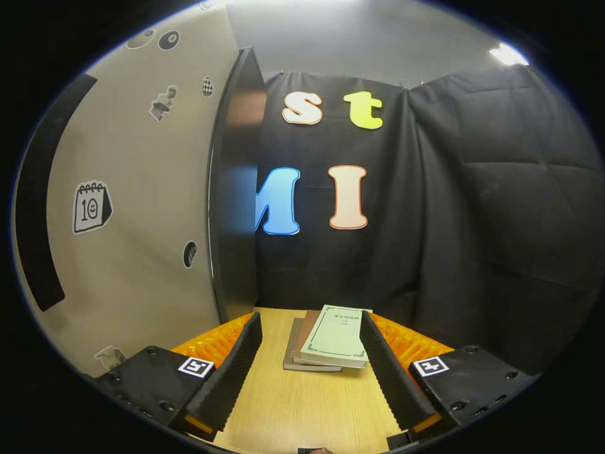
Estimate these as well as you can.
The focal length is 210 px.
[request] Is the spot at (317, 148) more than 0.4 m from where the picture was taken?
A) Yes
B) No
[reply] A
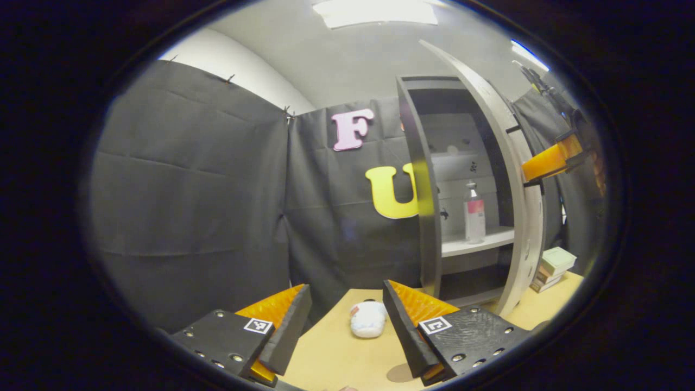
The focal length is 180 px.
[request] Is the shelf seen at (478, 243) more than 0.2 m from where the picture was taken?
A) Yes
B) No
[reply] A
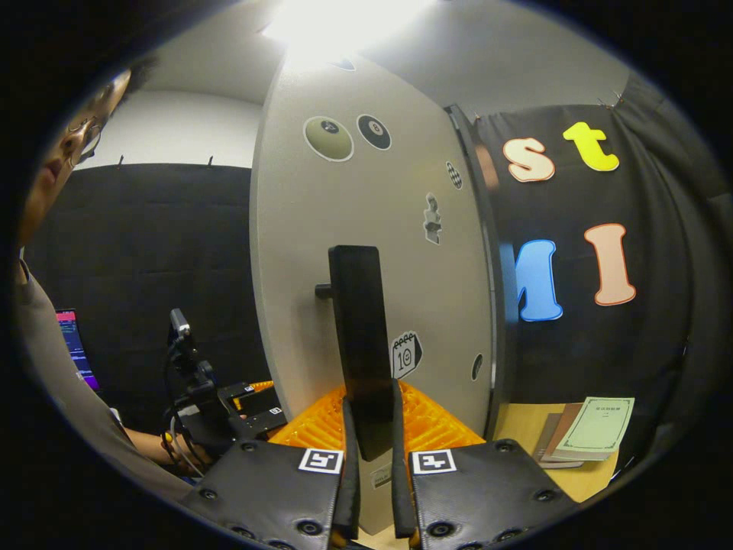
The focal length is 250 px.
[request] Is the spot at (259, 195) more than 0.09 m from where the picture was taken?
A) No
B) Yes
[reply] B
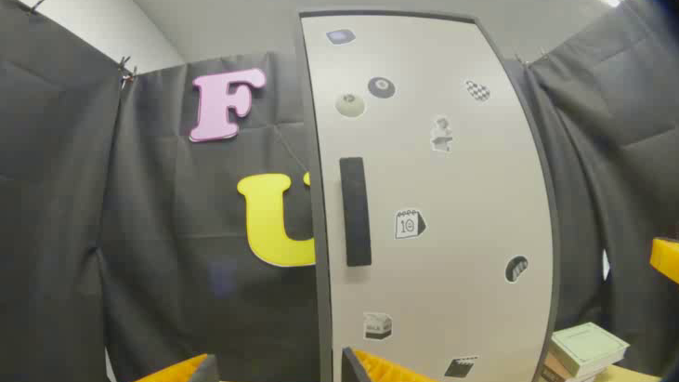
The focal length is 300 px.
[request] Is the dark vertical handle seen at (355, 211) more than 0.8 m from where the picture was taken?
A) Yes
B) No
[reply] B
